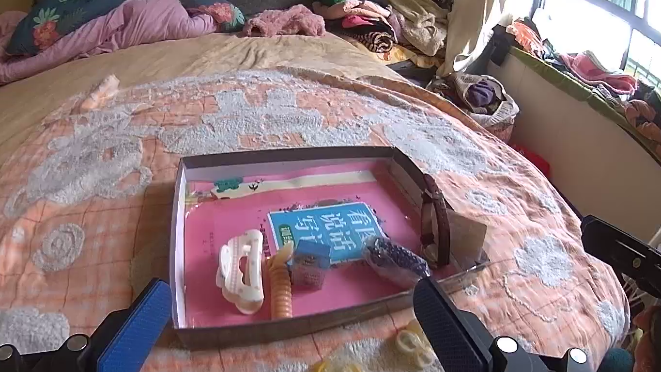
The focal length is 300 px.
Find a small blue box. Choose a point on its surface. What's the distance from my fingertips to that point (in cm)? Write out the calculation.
Where the fingertips would meet: pixel (290, 278), depth ≈ 13.1 cm
Small blue box: pixel (311, 261), depth ≈ 24.3 cm
Ahead = object depth − fingertip depth = 24.3 − 13.1 = 11.2 cm
Right of the fingertips ≈ 1.7 cm
Down from the fingertips ≈ 1.6 cm
Total distance = √(ahead² + right² + down²) = √(11.2² + 1.7² + 1.6²) = 11.4 cm
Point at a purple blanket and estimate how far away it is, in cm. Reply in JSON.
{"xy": [158, 18], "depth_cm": 111.0}
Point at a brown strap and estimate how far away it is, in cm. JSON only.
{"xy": [432, 206], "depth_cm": 30.6}
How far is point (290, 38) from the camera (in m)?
1.24
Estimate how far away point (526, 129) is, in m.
1.33
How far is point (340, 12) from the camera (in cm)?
145.0
